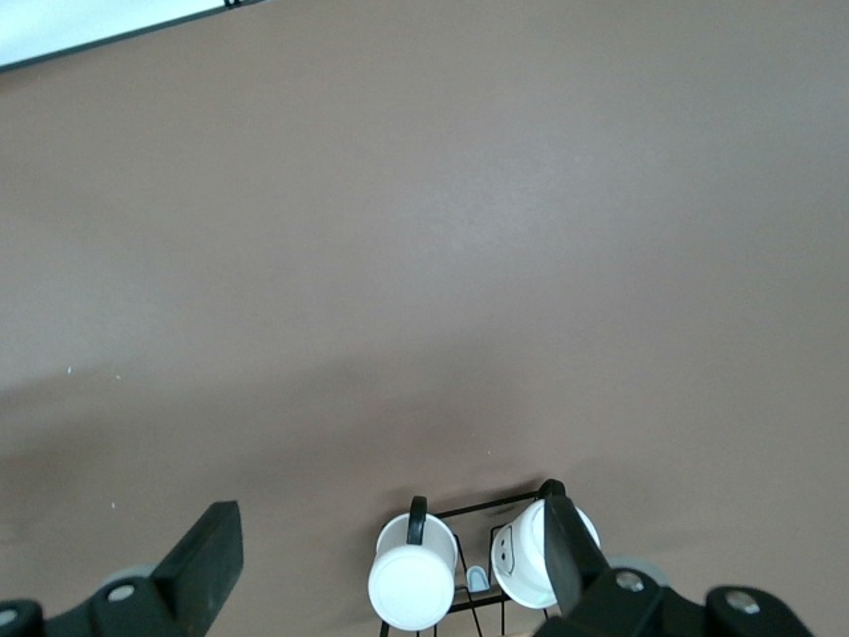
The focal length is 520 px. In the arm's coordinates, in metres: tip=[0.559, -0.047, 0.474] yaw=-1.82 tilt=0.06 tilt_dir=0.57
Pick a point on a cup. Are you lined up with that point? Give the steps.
Cup: pixel (411, 577)
Where the gripper would land: (431, 339)
Offset right in the picture ≈ -0.019 m
Offset up in the picture ≈ -0.217 m
Picture right, in the arm's axes = (cos(yaw), sin(yaw)) = (cos(-1.82), sin(-1.82)) = (-0.247, -0.969)
Picture up, in the arm's axes = (-sin(yaw), cos(yaw)) = (0.969, -0.247)
Move = offset right · picture right + offset up · picture up = -0.019 · (-0.247, -0.969) + (-0.217) · (0.969, -0.247) = (-0.206, 0.072) m
Goal = tip + move = (0.559, -0.047) + (-0.206, 0.072) = (0.353, 0.025) m
Distance to move = √((-0.206)² + 0.072²) = 0.218 m
Lined up (within 0.02 m)? 0.218 ≥ 0.02, so no
